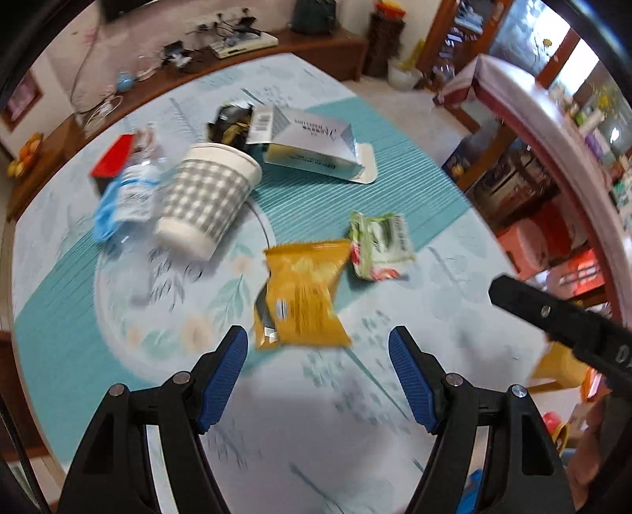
- the spot at pixel (251, 181)/the spot at pixel (446, 412) farther from lens: the spot at pixel (251, 181)
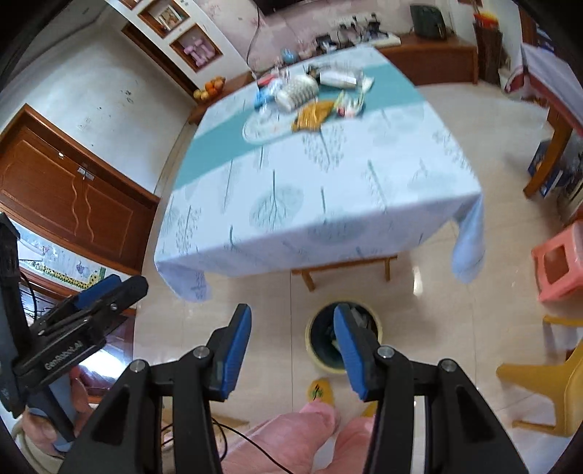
- the spot at pixel (316, 338)/the spot at pixel (131, 260) farther from lens: the spot at pixel (131, 260)
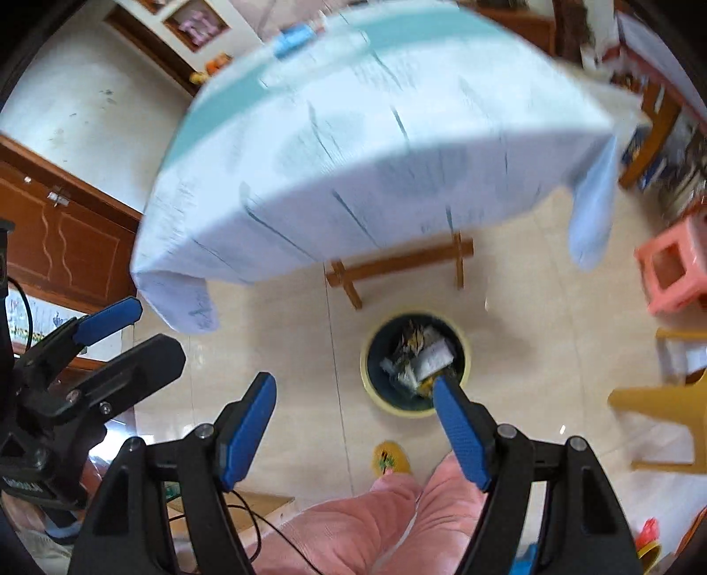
- the spot at pixel (287, 496)/the spot at pixel (250, 153) farther from lens: the spot at pixel (287, 496)
